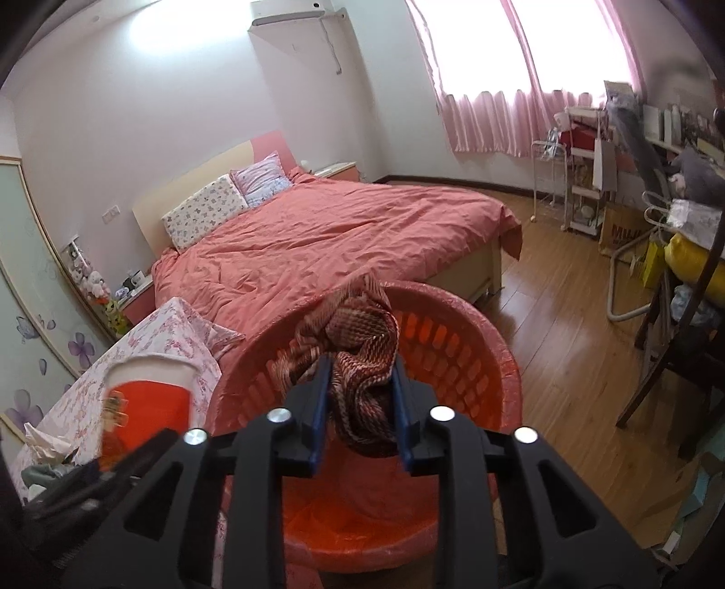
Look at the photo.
| open orange basket pixel | (463, 353) |
| relative depth the spot at (286, 103) wrt the spot at (303, 202) | 48.8 cm |
| the spot at (164, 376) distance to camera | 27.8 cm |
| the crumpled brown-red woven cloth camera distance | 11.0 cm |
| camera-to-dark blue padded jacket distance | not in frame |
